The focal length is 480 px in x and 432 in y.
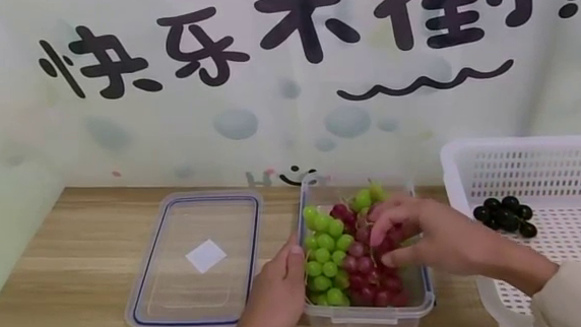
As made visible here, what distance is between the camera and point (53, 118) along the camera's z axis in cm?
64.3

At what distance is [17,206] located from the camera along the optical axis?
0.69 m

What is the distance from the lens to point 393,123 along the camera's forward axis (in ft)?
2.05

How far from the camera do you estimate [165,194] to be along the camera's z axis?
75.4cm

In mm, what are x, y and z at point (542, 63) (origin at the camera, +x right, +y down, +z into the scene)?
(285, -124, 535)

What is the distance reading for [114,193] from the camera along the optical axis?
779 mm

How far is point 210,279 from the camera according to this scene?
25.00 inches

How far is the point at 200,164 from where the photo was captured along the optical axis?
2.336 feet

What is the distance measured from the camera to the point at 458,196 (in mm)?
577

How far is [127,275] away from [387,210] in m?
0.35

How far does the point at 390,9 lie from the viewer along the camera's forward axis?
1.592ft

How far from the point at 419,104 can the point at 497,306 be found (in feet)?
0.82

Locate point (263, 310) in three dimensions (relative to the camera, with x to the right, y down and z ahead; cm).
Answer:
(-2.5, 15.2, 49.3)

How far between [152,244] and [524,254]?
0.46 metres

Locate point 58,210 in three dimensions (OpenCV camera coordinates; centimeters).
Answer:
(-35.0, 7.5, 75.5)
